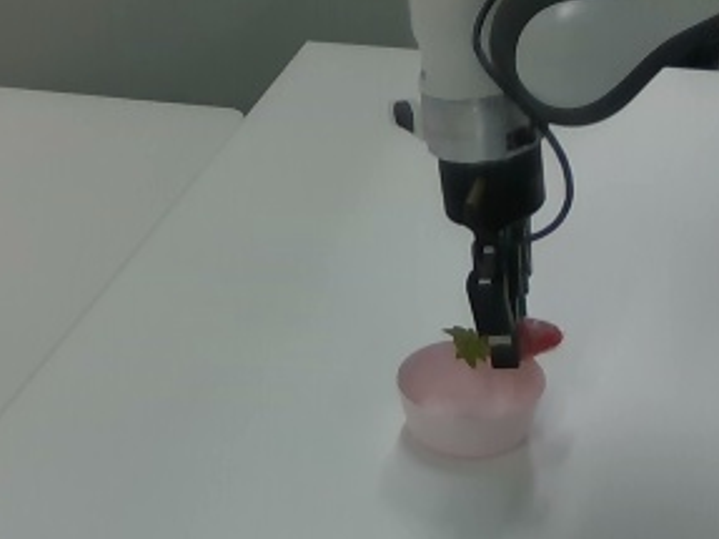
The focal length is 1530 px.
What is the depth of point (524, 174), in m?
1.09
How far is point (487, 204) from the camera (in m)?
1.10
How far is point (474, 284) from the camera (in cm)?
110.6
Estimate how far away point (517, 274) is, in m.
1.14
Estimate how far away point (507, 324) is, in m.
1.13
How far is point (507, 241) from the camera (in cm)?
112.4
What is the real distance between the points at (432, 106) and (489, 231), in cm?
10.1
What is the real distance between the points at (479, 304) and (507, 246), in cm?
4.8
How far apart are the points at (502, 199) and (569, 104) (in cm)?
15.8
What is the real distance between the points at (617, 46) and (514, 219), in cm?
20.7
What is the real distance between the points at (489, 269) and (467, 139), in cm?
9.9
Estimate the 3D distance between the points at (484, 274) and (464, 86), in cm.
13.8
